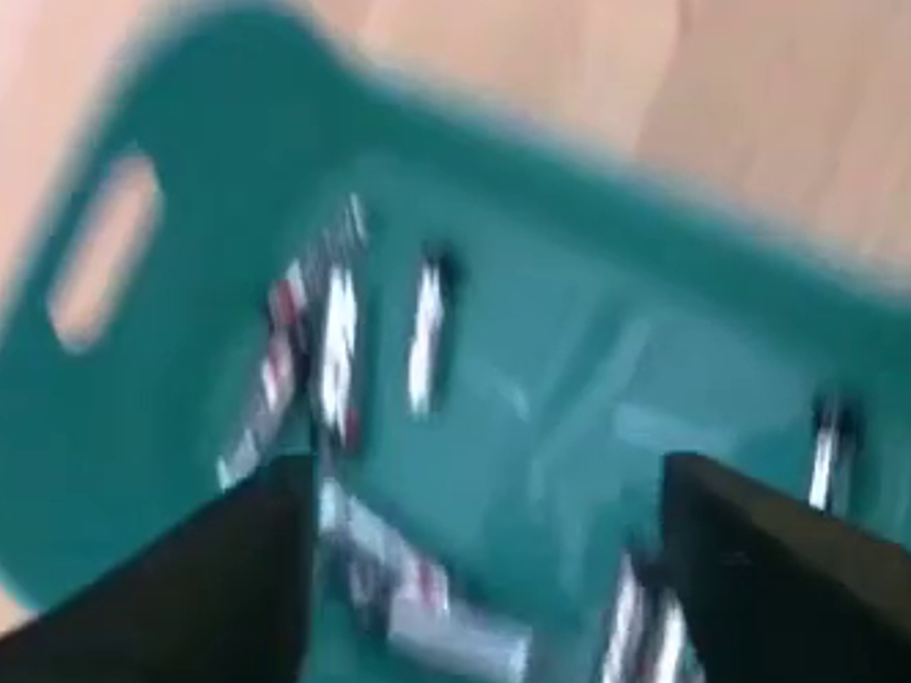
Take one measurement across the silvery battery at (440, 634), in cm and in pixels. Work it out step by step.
Real size: about 3.7 cm
Edges: (387, 618), (527, 660)
Apparent size = sqrt((527 - 387)^2 + (660 - 618)^2) = 146 px
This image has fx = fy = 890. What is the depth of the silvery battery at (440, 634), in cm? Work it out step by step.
Depth = focal length * real size / apparent size = 890 * 3.7 / 146 = 22.6 cm
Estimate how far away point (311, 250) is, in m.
0.260
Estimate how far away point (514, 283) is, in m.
0.238
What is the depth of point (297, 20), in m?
0.196
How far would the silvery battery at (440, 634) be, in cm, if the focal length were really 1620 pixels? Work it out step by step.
Depth = focal length * real size / apparent size = 1620 * 3.7 / 146 = 41.1 cm
